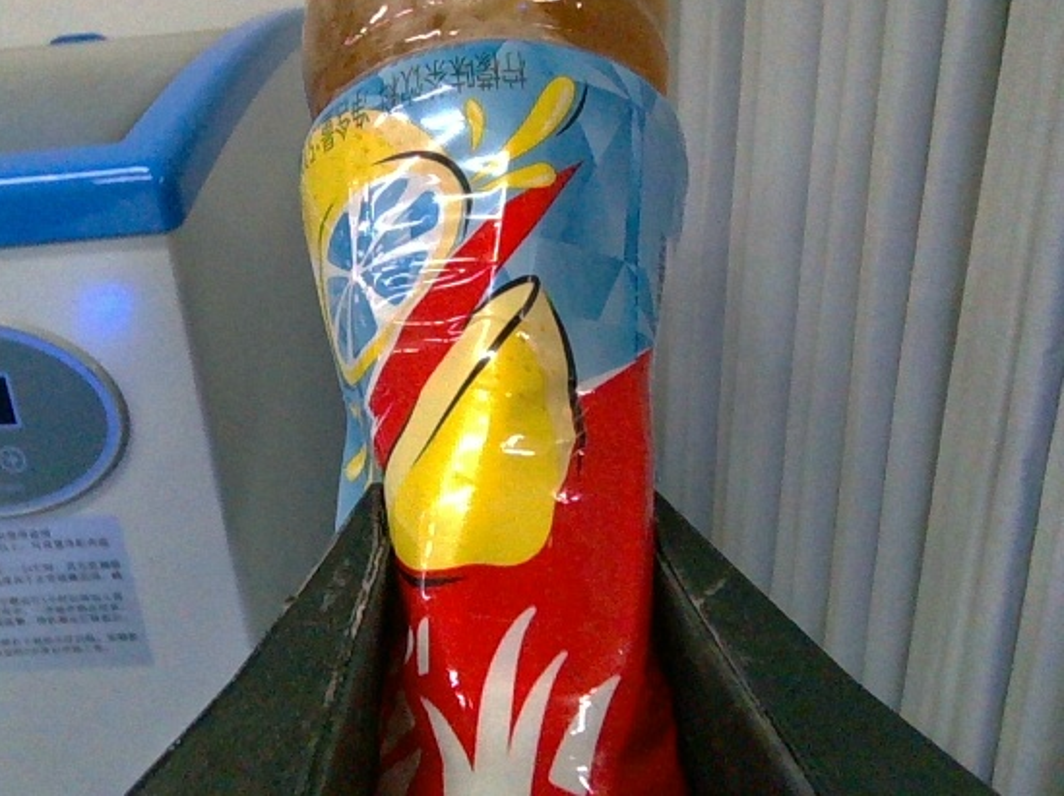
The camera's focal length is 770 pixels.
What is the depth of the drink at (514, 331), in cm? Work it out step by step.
Actual span ~ 3.7 cm
Edge pixels: (330, 331), (652, 331)
Span in pixels = 652 - 330 = 322 px
Distance = focal length * actual span / span in pixels = 770 * 3.7 / 322 = 8.8 cm
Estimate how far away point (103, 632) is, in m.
0.30
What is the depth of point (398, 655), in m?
0.08
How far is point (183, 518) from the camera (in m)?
0.29
